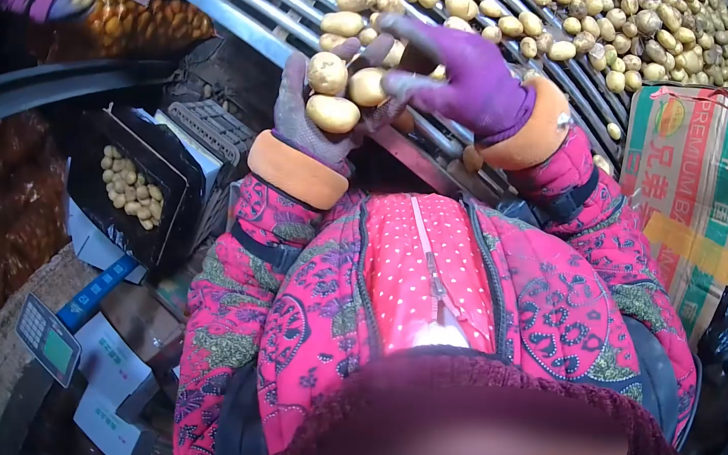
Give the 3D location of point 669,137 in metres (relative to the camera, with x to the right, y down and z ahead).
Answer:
(0.435, -0.122, 0.269)

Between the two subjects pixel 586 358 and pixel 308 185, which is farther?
pixel 308 185

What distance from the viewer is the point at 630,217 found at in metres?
0.24

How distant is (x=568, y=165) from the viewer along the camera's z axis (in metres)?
0.23

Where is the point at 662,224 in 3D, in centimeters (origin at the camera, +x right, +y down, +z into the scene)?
(41.1, 0.5, 28.3)

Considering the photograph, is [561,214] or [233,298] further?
[233,298]

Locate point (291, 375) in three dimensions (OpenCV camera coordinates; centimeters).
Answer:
(-4.4, 8.6, 16.3)

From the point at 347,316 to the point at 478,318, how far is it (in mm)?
83

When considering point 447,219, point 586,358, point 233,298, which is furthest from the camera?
point 233,298

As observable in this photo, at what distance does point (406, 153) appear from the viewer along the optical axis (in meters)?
0.39

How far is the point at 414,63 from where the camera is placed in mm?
264

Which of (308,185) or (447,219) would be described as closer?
(447,219)

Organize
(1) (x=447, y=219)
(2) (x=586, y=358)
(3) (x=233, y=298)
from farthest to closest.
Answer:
(3) (x=233, y=298)
(1) (x=447, y=219)
(2) (x=586, y=358)

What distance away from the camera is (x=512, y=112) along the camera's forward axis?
8.50 inches

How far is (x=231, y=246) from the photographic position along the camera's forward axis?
315 millimetres

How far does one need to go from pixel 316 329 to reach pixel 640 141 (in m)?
0.53

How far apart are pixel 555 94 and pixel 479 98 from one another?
7.1cm

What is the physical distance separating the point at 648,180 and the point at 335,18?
0.51m

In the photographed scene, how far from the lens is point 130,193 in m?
0.73

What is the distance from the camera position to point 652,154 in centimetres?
30.7

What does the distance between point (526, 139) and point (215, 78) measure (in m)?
1.26

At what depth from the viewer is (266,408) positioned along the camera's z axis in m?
0.15

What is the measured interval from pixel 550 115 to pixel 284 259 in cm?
29.9
